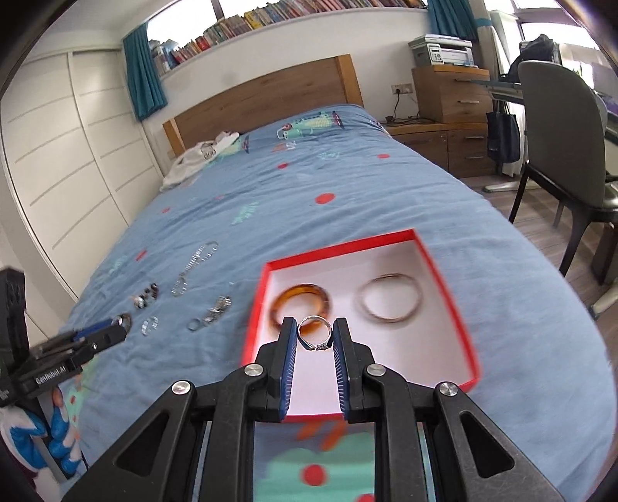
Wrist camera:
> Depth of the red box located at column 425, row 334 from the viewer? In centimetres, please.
Around 21.2 centimetres
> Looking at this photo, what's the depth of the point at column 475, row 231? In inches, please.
Around 11.8 inches
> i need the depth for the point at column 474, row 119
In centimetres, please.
Around 113.9 centimetres
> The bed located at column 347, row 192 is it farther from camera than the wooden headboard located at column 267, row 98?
No
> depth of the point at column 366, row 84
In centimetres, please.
Around 137.9 centimetres
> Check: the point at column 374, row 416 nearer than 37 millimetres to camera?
No
